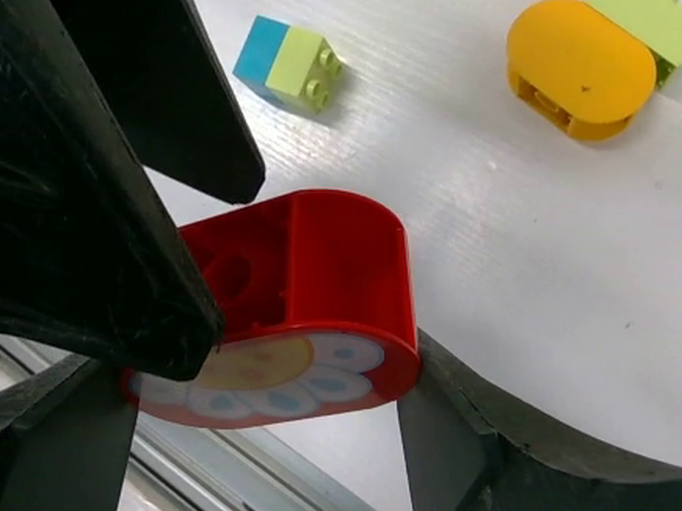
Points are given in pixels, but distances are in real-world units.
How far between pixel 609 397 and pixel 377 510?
4.66 inches

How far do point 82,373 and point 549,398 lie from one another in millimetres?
229

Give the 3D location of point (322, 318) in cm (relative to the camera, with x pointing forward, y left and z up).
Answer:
(10.9, 0.4, -1.1)

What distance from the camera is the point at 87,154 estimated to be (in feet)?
0.26

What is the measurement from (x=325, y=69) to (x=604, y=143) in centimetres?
13.4

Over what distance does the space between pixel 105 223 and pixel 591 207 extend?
0.25 m

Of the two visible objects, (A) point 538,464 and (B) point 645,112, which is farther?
(B) point 645,112

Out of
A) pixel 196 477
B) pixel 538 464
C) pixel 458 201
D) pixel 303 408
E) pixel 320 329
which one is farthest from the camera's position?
pixel 196 477

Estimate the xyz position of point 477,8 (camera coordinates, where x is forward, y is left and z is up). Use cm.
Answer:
(30.6, -6.6, 12.0)

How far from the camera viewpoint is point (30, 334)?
0.09m

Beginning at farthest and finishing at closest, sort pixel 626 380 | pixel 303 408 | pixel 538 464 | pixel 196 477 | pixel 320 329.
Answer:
pixel 196 477, pixel 626 380, pixel 303 408, pixel 320 329, pixel 538 464

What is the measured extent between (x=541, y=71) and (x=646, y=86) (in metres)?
0.04

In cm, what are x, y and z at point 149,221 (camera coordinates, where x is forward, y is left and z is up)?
(8.6, 2.7, 0.5)

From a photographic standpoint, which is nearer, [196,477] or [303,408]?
[303,408]

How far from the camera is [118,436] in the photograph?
124mm

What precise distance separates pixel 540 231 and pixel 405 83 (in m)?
0.10

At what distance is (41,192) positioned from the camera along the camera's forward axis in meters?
0.08

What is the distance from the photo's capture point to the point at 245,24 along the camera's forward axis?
338 mm

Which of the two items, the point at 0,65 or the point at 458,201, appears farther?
the point at 458,201

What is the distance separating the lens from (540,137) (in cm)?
29.3

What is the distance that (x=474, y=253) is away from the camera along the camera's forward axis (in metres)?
0.30

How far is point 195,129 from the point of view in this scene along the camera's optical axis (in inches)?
6.14

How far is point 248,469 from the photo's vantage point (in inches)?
12.81
